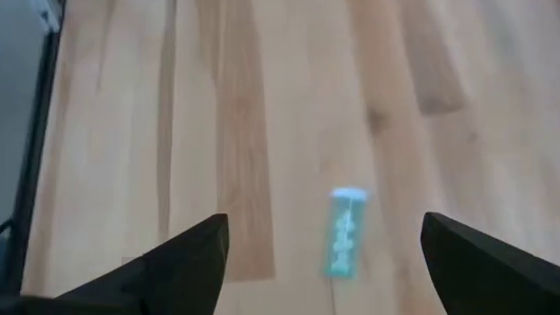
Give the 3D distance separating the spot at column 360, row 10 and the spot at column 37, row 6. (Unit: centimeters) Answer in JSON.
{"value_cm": 35.9}
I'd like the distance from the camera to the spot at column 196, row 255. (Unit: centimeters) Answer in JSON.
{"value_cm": 7.9}
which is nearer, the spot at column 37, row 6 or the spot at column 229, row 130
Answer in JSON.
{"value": "spot at column 229, row 130"}
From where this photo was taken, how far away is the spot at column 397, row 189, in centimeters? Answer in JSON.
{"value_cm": 26.2}
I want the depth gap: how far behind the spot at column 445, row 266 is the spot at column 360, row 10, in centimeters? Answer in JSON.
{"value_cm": 23.7}
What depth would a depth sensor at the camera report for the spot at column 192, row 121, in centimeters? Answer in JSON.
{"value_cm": 32.6}
